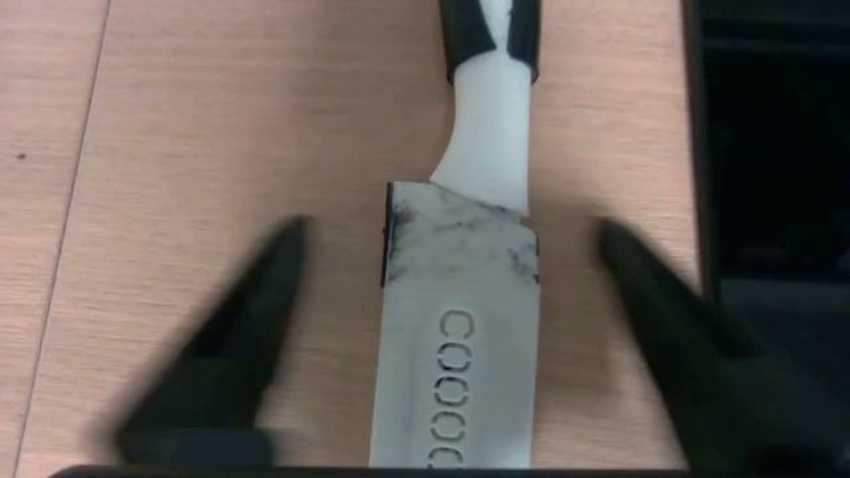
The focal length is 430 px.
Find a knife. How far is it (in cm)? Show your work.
Pixel: (453, 413)
Opposite edges: (385, 229), (536, 238)
Size in the image = sqrt((536 - 385)**2 + (238 - 229)**2) = 151 px
Real size ~ 4.6 cm
Depth = focal length * real size / size in the image = 430 * 4.6 / 151 = 13.1 cm
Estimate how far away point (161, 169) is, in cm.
15.4
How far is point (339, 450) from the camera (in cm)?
13.4
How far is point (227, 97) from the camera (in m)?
0.160
